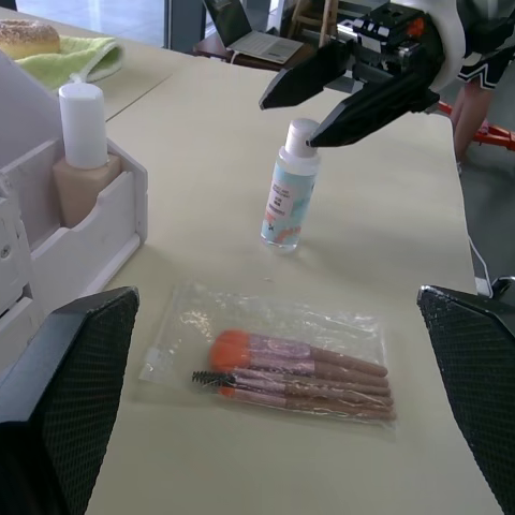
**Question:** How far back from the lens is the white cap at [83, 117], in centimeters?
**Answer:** Looks like 24.0 cm.

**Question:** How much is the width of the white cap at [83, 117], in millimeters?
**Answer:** roughly 23 mm

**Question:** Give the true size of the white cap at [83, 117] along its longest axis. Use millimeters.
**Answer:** I'd put the white cap at [83, 117] at 48 mm.

